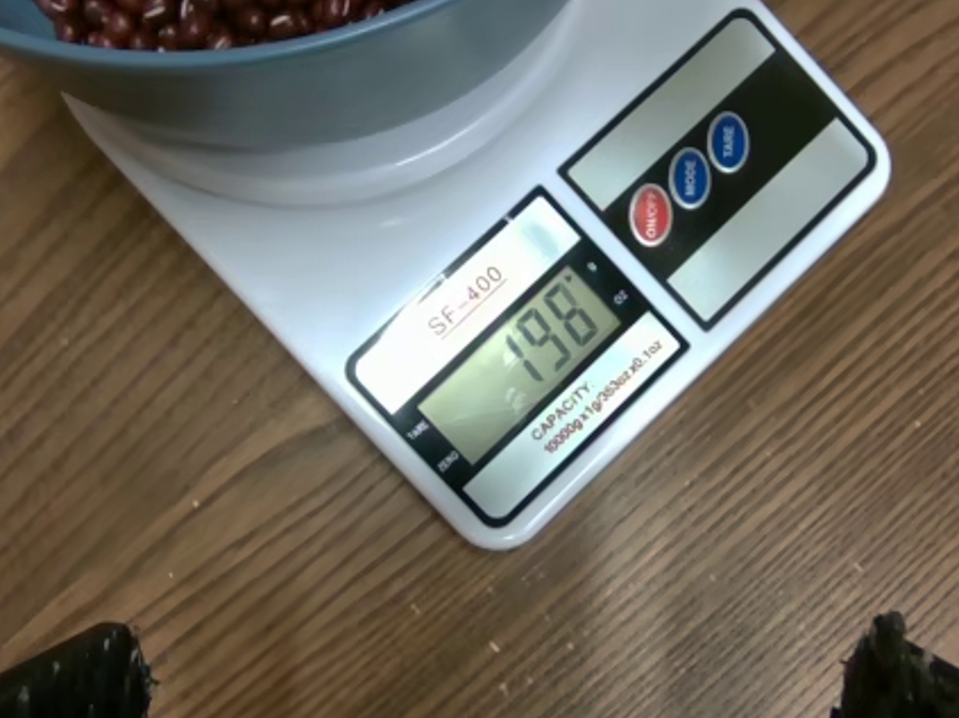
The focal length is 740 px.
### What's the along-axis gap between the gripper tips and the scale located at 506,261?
~10.8 centimeters

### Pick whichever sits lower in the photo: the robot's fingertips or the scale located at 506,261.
The robot's fingertips

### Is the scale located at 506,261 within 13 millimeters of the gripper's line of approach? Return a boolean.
False

